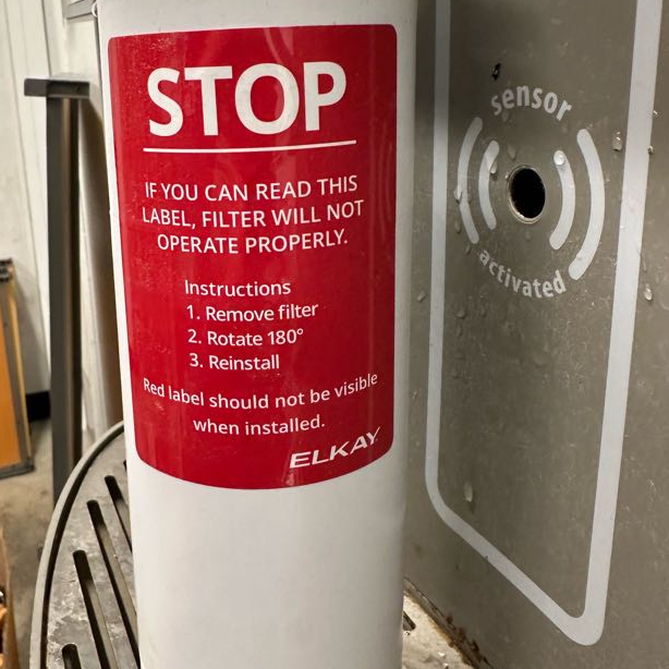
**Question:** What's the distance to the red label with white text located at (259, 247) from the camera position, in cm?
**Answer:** About 26.5 centimetres from the camera.

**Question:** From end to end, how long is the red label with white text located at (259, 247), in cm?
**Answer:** close to 11.5 centimetres

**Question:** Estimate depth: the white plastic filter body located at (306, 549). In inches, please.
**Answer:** 11.3 inches.

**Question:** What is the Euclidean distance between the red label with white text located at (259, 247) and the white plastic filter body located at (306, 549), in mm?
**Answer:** My estimate is 84 millimetres.

